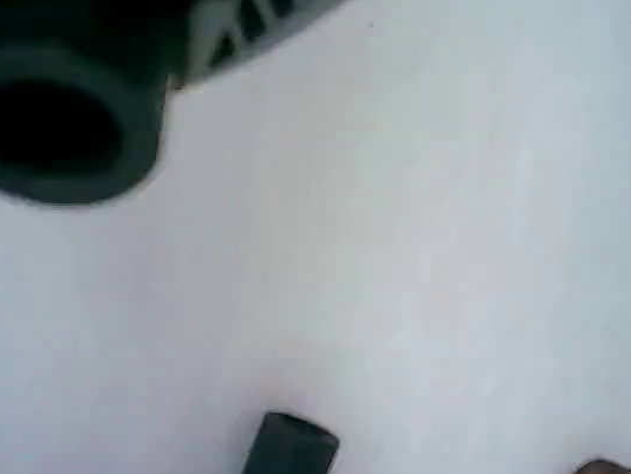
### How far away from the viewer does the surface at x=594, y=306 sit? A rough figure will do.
222 millimeters

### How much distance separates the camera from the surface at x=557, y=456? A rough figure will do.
214 millimeters

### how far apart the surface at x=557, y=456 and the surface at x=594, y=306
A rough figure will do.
64 millimeters

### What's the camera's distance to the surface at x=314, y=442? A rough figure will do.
229 millimeters

